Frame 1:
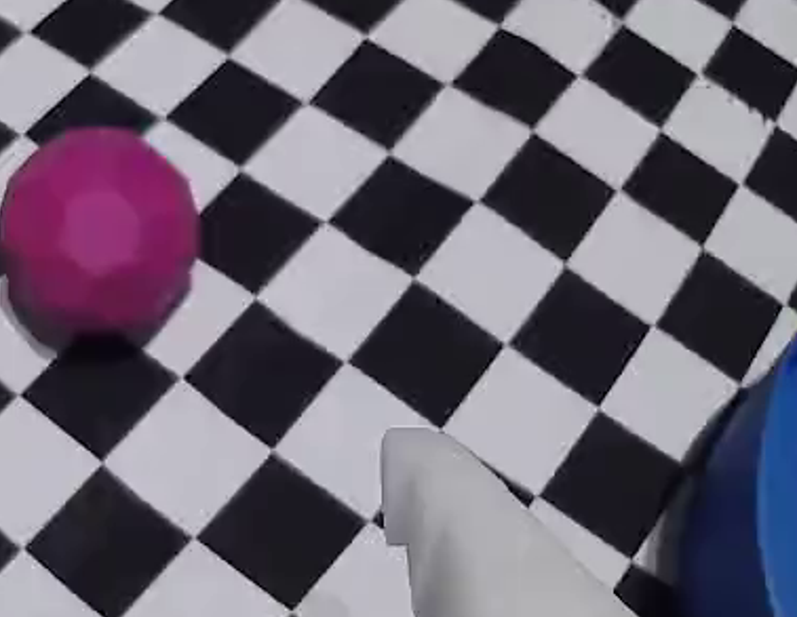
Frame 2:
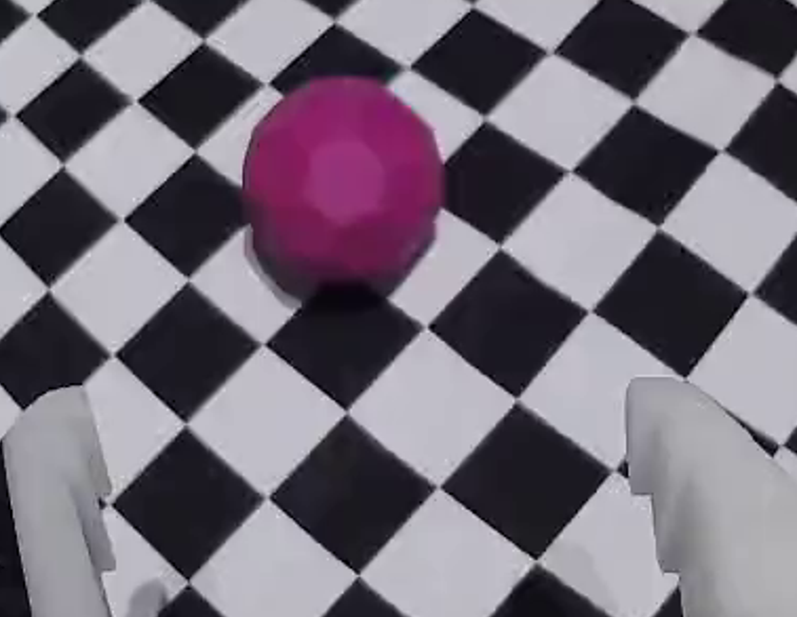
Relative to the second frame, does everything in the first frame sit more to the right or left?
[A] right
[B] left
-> B
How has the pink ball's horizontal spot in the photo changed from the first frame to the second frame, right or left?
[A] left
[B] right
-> B
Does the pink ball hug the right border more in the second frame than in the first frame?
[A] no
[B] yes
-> B
